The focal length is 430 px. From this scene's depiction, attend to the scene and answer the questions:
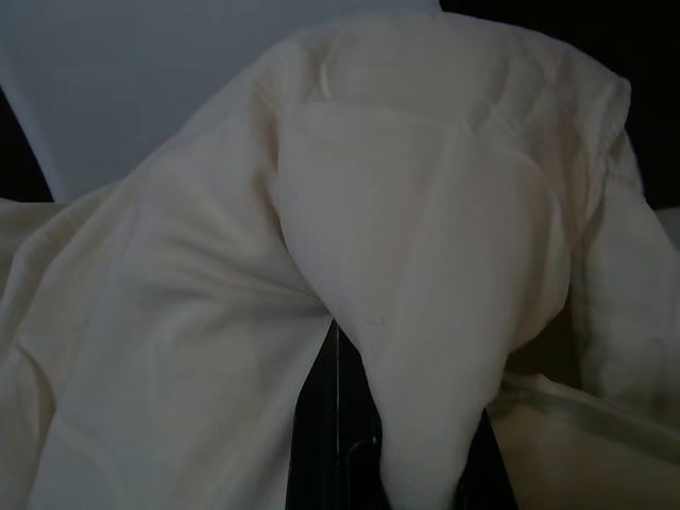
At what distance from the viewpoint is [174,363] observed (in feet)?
0.38

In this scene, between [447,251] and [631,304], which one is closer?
[447,251]

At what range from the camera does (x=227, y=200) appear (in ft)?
0.36

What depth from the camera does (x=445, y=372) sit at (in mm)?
65

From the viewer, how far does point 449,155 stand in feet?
0.30

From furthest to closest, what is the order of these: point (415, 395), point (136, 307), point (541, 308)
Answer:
1. point (136, 307)
2. point (541, 308)
3. point (415, 395)

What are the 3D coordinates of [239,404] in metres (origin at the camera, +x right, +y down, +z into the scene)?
(-0.025, 0.038, 0.106)

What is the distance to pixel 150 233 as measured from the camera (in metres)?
0.12

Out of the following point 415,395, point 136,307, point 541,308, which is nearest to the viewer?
point 415,395

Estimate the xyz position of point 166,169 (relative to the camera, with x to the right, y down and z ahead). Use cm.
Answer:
(-5.0, -2.3, 12.3)

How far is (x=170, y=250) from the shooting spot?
0.12 meters

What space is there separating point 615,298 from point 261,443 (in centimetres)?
10.5

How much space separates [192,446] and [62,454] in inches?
2.02

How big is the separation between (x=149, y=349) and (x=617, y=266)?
13.6 centimetres

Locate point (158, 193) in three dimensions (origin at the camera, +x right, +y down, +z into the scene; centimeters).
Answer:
(-5.1, -1.6, 12.2)

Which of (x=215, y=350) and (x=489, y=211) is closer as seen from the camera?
(x=489, y=211)

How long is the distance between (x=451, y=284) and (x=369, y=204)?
2.5 centimetres

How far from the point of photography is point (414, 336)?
0.222ft

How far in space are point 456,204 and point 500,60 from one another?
61mm

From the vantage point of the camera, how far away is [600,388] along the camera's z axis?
0.12 meters

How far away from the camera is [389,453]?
6.4cm

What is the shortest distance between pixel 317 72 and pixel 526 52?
62 millimetres
